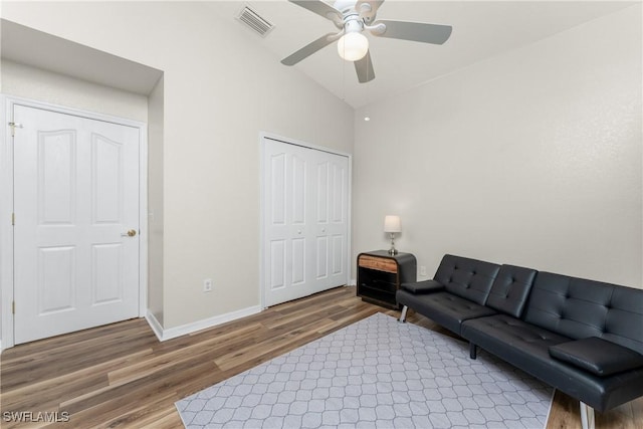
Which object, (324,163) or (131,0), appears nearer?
(131,0)

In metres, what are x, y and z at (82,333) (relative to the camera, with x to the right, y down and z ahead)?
(-2.36, 1.17, 2.62)

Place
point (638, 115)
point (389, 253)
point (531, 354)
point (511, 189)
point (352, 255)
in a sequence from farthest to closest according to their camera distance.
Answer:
point (352, 255)
point (389, 253)
point (511, 189)
point (638, 115)
point (531, 354)

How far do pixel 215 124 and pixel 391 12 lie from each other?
6.67ft

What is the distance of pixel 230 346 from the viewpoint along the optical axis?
2.41 metres

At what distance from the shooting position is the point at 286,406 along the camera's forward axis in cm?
168

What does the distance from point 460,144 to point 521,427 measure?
107 inches

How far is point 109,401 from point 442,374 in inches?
91.1

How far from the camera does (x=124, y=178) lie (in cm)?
288

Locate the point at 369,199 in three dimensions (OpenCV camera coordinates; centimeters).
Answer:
(76, -24, 421)

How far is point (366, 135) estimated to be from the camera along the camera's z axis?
427 centimetres

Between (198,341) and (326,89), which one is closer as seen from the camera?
(198,341)

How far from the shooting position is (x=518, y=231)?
276cm

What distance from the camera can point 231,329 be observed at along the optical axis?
9.04 feet

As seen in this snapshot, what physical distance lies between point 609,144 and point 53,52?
4.69 meters

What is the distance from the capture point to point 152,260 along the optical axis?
2.88 metres

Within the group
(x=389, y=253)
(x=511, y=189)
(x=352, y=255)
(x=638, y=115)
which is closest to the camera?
(x=638, y=115)

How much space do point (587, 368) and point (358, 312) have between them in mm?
2061

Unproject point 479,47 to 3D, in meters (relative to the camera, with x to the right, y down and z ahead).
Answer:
(1.68, -1.77, 2.81)

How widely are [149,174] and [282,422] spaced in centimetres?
276

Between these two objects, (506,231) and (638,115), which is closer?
(638,115)

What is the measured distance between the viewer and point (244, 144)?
304 cm

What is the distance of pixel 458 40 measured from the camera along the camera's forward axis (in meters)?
2.75
